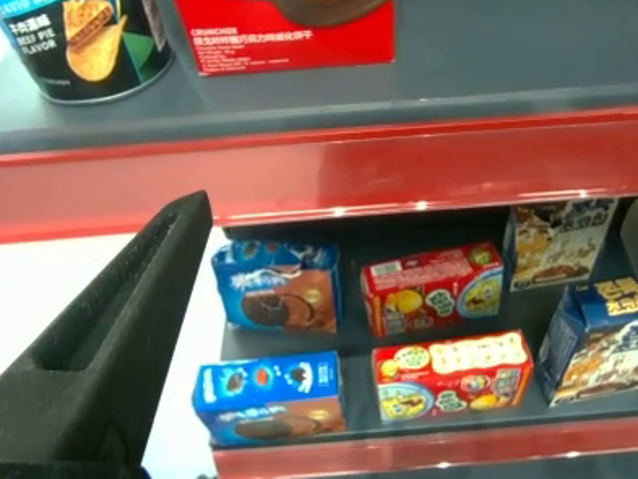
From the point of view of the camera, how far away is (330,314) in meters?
0.575

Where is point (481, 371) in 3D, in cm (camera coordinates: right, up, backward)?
(14.5, -11.7, -45.7)

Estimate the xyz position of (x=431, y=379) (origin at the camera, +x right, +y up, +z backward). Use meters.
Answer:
(0.100, -0.124, -0.460)

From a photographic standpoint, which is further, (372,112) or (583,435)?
(583,435)

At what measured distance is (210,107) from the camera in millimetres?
241

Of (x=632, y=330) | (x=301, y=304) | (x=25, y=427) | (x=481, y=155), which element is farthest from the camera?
(x=301, y=304)

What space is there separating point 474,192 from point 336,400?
0.934 ft

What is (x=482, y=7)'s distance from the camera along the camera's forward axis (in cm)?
28.1

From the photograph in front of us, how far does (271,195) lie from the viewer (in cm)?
23.8

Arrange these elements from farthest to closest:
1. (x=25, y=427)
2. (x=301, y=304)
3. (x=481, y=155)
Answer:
1. (x=301, y=304)
2. (x=481, y=155)
3. (x=25, y=427)

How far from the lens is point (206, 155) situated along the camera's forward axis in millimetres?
231

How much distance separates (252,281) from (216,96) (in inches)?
13.11

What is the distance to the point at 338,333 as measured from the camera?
0.579 meters

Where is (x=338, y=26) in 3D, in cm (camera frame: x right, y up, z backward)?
(0.9, 9.6, -24.1)

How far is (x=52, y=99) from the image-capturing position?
25.6 centimetres

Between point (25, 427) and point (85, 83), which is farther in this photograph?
point (85, 83)

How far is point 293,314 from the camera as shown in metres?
0.582

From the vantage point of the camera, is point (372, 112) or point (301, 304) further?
point (301, 304)

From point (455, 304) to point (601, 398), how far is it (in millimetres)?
171

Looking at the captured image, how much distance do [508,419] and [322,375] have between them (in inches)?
7.46

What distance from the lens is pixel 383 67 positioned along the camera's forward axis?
0.824 ft

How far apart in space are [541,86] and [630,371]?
14.55 inches
